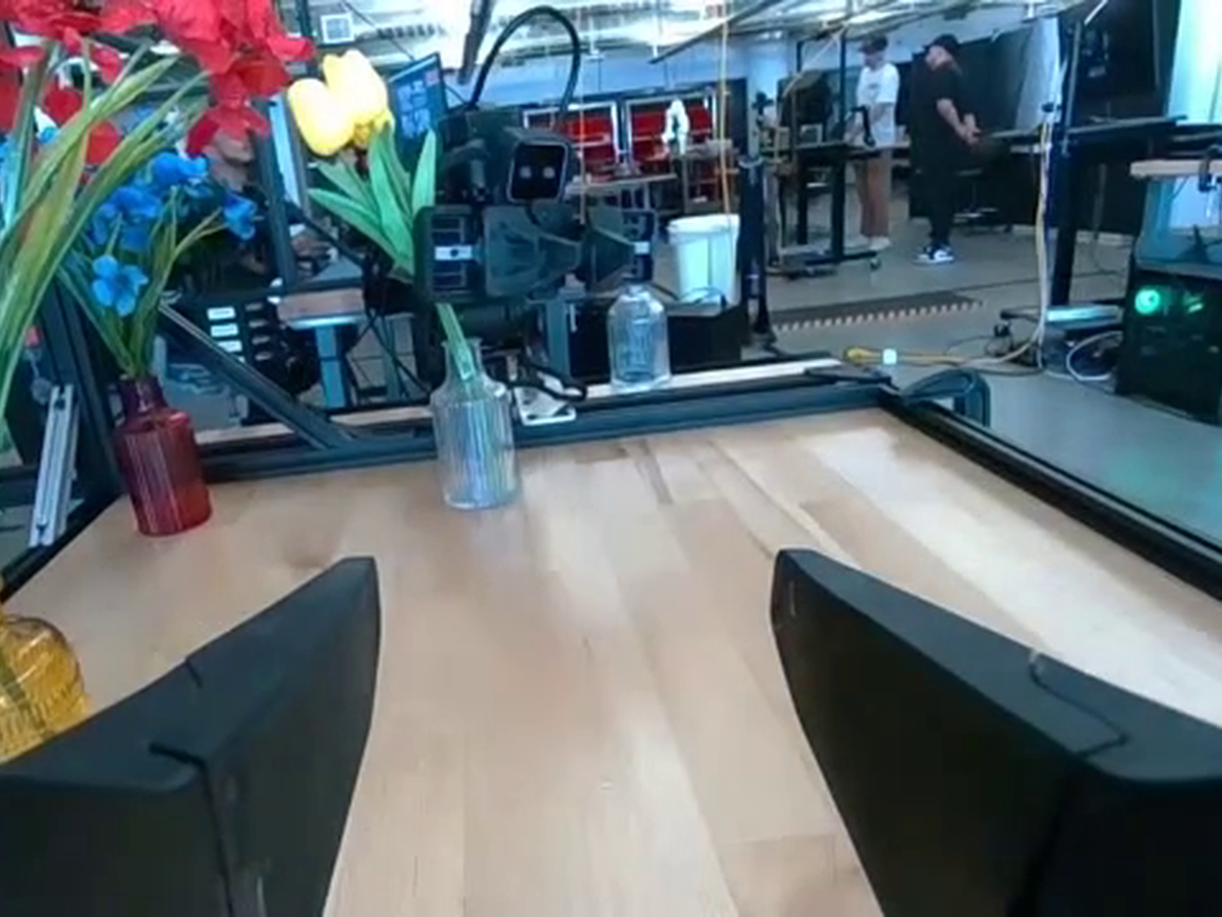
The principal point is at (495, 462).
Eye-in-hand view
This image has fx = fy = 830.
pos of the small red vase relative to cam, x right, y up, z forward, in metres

(-0.265, 0.002, 0.658)

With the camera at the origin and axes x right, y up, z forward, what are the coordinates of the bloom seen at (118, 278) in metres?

(-0.303, 0.142, 0.673)

